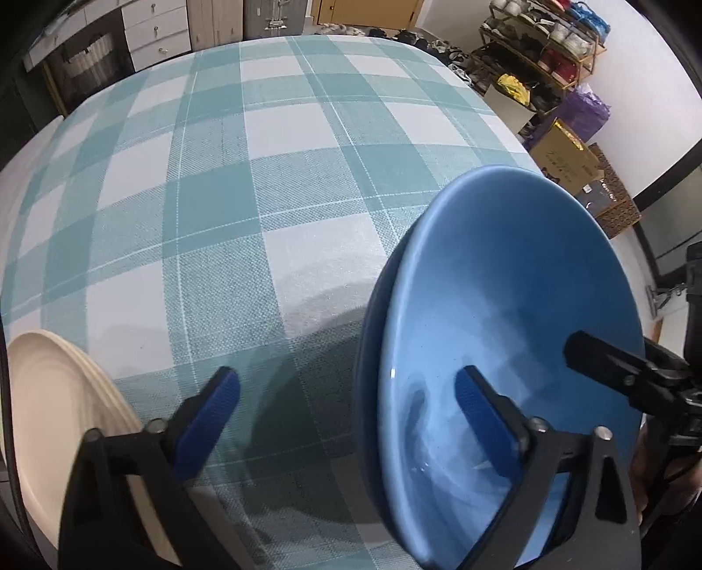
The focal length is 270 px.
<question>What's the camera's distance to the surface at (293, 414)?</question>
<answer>About 0.135 m.</answer>
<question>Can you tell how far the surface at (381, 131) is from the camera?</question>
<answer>About 0.220 m.</answer>
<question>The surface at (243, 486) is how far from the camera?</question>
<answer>About 0.114 m.</answer>
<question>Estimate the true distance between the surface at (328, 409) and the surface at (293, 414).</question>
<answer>About 0.019 m.</answer>
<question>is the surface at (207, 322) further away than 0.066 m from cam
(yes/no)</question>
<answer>Yes.</answer>
